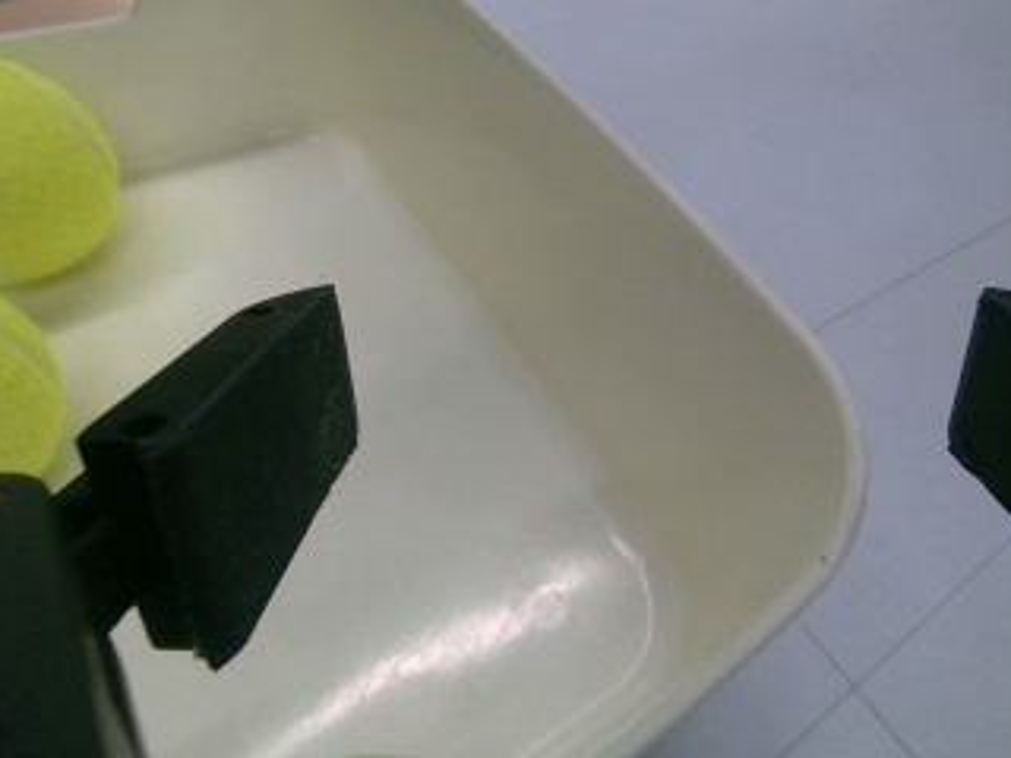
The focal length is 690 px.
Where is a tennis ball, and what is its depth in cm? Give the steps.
Position in the image: (26, 150)
Endpoints: (30, 71), (30, 279)
Apparent span = 279 − 71 = 208 px
Physical span ≈ 5.9 cm
Distance = focal length × physical span / apparent span = 690 × 5.9 / 208 = 19.6 cm
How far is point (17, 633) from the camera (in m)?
0.05
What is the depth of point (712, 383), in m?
0.14
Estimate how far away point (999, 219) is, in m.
0.31
